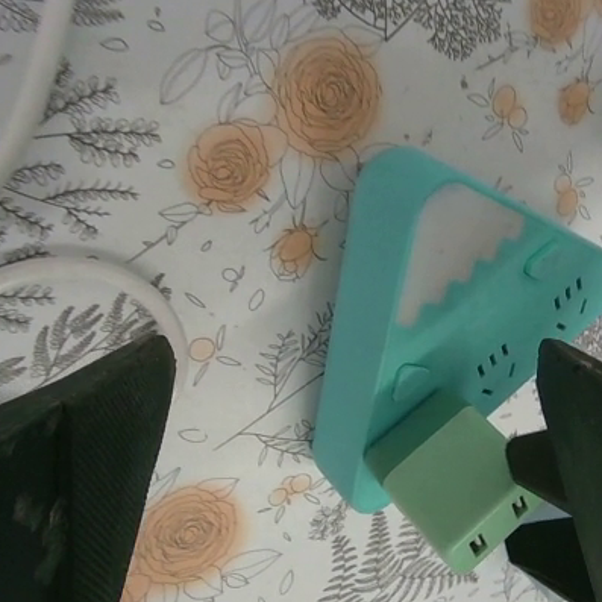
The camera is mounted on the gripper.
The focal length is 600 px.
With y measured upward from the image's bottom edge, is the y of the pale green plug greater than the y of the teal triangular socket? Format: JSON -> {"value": "no"}
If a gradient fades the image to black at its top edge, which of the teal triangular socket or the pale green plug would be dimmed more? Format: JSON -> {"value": "the teal triangular socket"}
